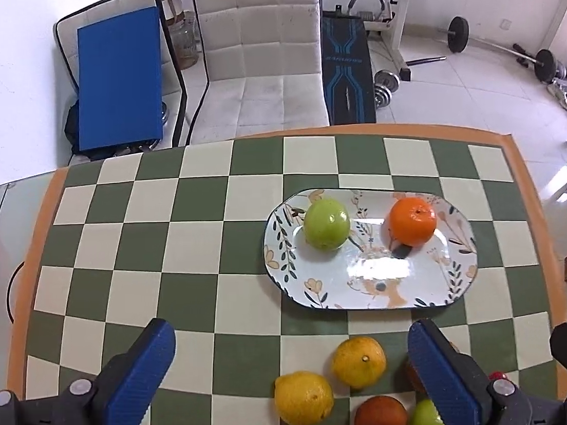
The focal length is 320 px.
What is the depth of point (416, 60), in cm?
171.3
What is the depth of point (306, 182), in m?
0.45
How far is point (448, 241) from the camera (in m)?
0.39
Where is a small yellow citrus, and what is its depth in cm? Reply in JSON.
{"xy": [303, 394], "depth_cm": 28.1}
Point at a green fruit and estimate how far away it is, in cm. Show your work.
Position in the image: (326, 218)
Opposite edges: (326, 198), (326, 249)
Apparent size = 249 - 198 = 51 px
Real size ≈ 6.0 cm
Depth = focal length * real size / apparent size = 320 * 6.0 / 51 = 37.6 cm
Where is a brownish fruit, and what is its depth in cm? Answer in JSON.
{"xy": [380, 420], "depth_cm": 27.0}
